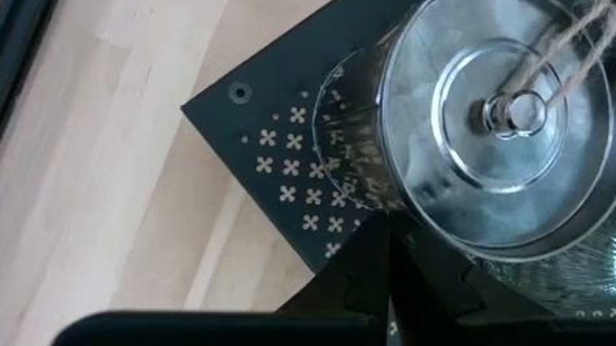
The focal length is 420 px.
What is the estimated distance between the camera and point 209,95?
0.576ft

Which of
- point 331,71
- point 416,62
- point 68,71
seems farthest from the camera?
point 68,71

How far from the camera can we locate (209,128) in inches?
6.93

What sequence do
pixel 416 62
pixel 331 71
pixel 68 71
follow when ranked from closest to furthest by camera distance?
pixel 416 62
pixel 331 71
pixel 68 71

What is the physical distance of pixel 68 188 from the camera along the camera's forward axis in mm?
297

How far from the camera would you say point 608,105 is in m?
0.111

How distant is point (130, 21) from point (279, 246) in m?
0.192

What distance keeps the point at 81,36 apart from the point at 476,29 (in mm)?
280

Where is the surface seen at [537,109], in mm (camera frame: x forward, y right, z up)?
(101, 59, 16)

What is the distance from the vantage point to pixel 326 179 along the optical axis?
18.4cm

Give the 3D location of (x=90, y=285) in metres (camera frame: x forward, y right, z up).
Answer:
(0.303, -0.147, -0.077)

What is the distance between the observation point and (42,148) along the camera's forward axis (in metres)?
0.294

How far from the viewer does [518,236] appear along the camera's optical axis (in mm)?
111

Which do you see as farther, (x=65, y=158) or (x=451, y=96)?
(x=65, y=158)

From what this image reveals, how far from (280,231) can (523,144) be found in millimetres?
107

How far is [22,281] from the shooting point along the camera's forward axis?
29.6 centimetres

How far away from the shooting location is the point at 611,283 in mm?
153

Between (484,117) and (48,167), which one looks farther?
(48,167)

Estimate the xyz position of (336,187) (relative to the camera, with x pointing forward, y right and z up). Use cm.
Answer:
(18.5, 1.3, -0.6)

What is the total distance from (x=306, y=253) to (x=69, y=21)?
0.237m

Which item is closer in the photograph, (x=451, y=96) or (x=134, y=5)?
(x=451, y=96)

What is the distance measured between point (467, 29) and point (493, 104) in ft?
0.068

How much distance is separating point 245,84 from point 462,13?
0.098 m
